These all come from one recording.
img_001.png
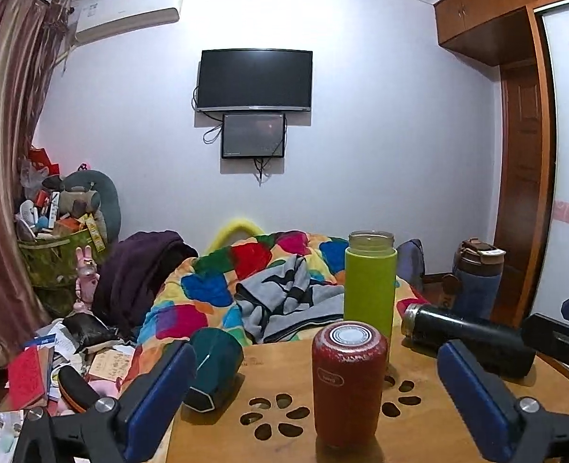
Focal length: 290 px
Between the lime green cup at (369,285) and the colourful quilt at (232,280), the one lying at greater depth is the colourful quilt.
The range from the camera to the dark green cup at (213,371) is 287 millimeters.
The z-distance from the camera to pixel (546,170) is 1041 millimeters.
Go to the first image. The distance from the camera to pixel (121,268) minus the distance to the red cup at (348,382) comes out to 627 millimeters.
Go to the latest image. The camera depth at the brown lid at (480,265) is 341 millimeters.
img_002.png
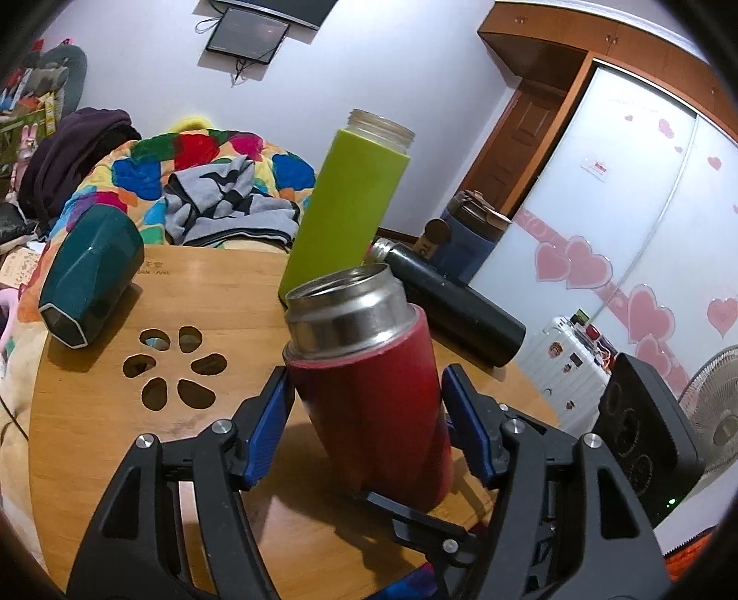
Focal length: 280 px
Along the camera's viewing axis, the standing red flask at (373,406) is 94 millimeters out.
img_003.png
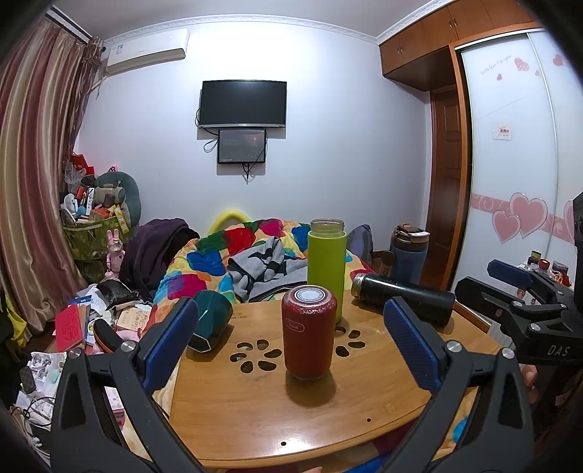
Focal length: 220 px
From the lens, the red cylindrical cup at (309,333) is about 217 millimeters away.
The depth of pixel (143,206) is 1692 millimeters.
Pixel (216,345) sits 316 millimeters from the camera.
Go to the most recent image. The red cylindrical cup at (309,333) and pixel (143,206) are 2042 millimeters apart.
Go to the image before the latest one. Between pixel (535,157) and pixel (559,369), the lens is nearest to pixel (559,369).
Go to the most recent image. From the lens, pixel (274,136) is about 1828 millimeters away.
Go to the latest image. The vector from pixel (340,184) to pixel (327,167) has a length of 214 millimeters.
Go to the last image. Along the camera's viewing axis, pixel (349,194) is 2152 millimeters out.
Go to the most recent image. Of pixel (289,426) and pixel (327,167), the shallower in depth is pixel (289,426).
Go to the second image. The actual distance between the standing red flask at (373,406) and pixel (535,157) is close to 1674 millimeters.
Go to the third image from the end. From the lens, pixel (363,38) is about 1790 millimeters away.
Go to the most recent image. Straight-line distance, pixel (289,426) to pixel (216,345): 182 millimeters.
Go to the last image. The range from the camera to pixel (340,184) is 2098 millimeters.
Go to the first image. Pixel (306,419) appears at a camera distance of 268 millimeters.
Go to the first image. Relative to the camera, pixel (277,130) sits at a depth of 1811 millimeters.
